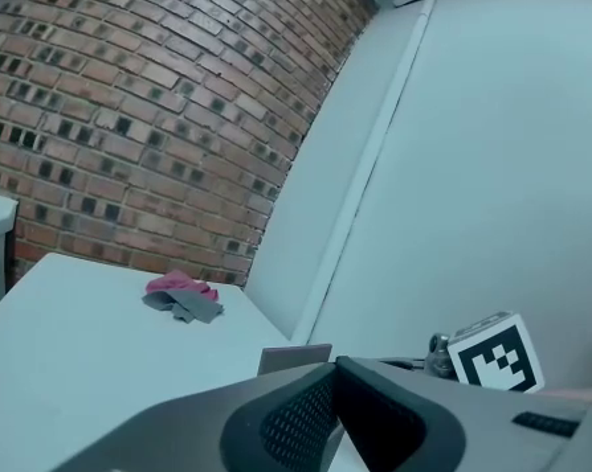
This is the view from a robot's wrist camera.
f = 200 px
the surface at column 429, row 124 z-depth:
0.398 meters.
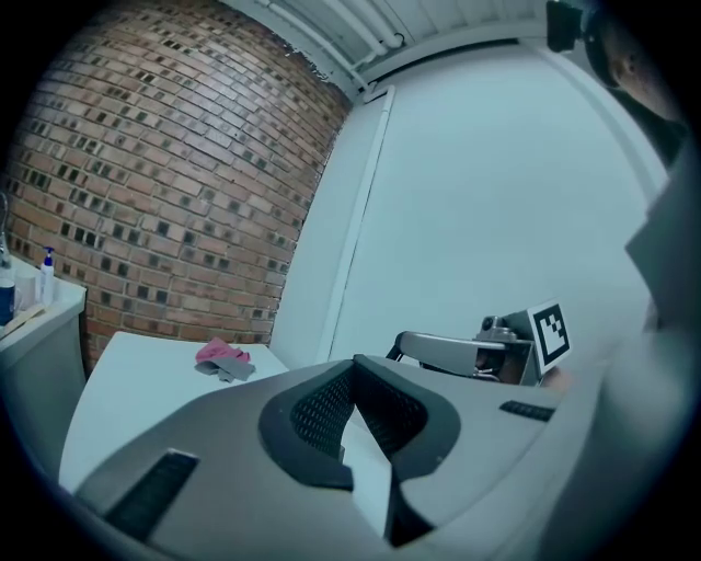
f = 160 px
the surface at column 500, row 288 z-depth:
0.289 meters.
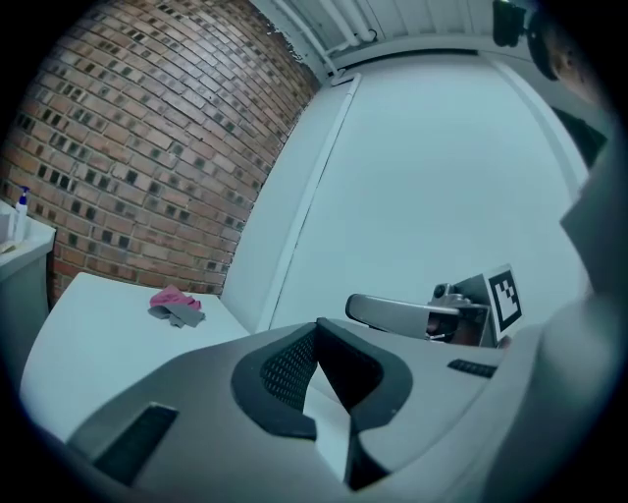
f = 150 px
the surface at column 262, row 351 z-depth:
0.063 meters.
